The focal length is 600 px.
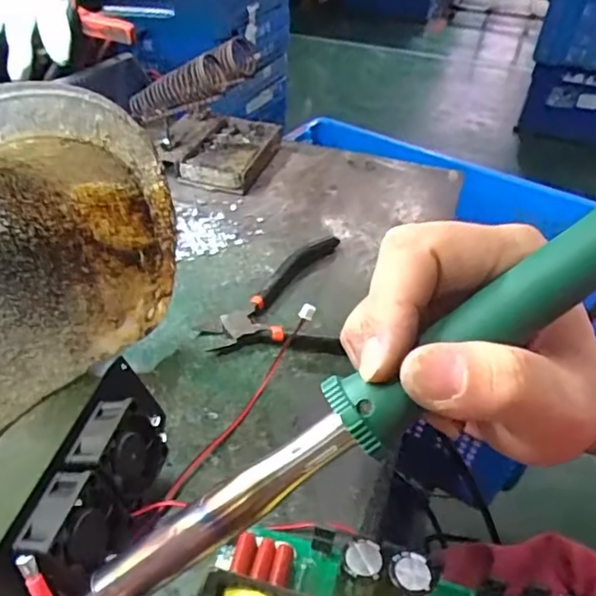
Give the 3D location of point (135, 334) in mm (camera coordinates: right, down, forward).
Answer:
(-101, 22, 364)

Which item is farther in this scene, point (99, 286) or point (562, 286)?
point (99, 286)

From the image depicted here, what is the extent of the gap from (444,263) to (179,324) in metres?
0.243

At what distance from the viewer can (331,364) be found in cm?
39.0

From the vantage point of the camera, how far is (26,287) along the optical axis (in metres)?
0.354

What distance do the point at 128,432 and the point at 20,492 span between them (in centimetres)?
7.2

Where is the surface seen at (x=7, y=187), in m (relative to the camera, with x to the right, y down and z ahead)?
(-0.156, -0.060, 0.313)

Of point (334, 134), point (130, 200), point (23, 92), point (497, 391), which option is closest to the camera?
point (497, 391)

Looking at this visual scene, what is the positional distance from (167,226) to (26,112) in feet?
0.395

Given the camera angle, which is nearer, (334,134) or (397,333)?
(397,333)

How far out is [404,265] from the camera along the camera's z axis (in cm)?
20.3

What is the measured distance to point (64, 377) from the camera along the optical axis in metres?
0.352

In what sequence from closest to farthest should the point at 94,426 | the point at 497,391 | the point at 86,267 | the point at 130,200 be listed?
the point at 497,391 < the point at 94,426 < the point at 130,200 < the point at 86,267

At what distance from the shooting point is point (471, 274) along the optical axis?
20.8cm

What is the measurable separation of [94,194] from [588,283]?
23.0 centimetres

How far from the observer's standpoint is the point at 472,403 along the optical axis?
7.33 inches

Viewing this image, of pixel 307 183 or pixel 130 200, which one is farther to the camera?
pixel 307 183

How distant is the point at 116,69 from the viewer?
585 mm

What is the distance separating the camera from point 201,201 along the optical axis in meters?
0.541

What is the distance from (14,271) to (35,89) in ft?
0.516

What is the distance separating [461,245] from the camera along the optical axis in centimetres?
20.6

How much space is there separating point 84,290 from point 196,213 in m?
0.183

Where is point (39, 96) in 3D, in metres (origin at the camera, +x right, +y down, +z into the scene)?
(-0.100, -0.078, 0.229)
